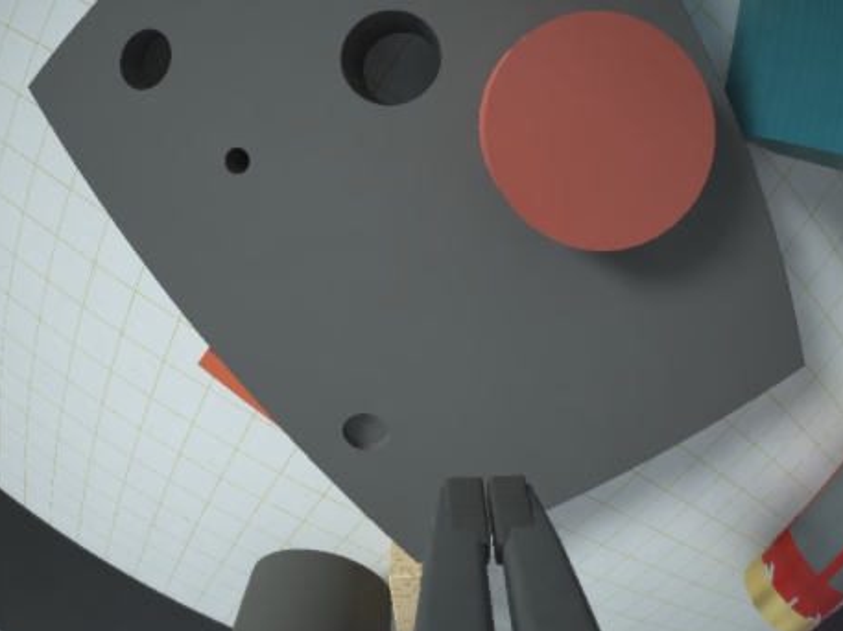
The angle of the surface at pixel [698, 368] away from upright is 90 deg.
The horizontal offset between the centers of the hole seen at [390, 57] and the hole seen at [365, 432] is 10 cm.
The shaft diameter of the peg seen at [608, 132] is 5 cm.
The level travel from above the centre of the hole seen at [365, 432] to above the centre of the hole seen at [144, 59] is 12 cm.
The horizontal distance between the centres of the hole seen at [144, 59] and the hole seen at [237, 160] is 4 cm.
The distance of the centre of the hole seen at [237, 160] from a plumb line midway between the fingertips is 8 cm.
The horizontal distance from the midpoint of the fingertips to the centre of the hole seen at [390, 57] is 8 cm.
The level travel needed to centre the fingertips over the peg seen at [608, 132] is 7 cm.
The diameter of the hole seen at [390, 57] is 2 cm.
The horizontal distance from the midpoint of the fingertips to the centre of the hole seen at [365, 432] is 3 cm.
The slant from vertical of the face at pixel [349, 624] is 1 deg.
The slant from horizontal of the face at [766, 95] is 90 deg.
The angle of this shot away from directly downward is 24 deg.
